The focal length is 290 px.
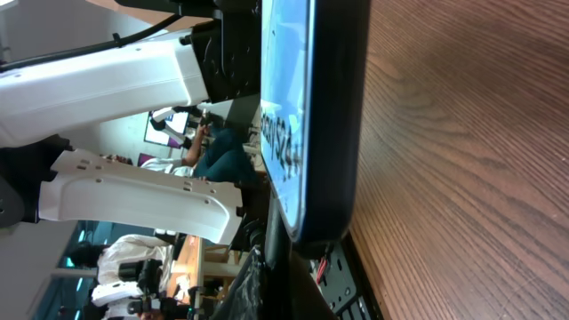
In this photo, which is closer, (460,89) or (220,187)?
(460,89)

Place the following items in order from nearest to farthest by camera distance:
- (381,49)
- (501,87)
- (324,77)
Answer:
(324,77) → (501,87) → (381,49)

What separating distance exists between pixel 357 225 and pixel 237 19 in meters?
0.307

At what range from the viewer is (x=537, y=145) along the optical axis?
0.741 ft

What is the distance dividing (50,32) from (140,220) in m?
3.897

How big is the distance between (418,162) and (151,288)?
1.119 meters

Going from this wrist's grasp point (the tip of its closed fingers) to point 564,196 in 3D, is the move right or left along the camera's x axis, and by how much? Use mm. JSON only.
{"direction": "right", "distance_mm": 201}

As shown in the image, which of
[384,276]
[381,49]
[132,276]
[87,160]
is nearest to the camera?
[87,160]

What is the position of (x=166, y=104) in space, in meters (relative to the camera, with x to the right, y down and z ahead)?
(-0.099, -0.047, 0.248)

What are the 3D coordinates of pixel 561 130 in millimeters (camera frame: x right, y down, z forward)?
(209, -21, 214)

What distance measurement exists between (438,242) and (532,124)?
13.1cm

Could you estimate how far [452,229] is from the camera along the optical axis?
0.274 m

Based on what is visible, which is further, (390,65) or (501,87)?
(390,65)

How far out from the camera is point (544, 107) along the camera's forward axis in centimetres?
22.7

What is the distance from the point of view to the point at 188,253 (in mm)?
1771

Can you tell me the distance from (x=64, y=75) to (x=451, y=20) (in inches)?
15.52

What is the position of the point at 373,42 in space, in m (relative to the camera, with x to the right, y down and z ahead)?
(0.150, -0.190, 0.469)

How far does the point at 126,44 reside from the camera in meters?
0.243

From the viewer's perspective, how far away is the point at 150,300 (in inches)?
43.90

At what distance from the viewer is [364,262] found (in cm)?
37.4

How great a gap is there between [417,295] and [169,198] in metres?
0.279

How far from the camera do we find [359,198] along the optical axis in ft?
1.350

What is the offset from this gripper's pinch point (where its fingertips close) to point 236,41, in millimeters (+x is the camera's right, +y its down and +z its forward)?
(-35, -125, 126)

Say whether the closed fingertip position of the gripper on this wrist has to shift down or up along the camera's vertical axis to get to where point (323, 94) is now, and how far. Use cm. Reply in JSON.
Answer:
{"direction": "up", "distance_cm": 4.6}

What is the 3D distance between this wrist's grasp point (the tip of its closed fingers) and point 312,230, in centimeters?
4.4

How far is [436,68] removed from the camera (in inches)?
13.25
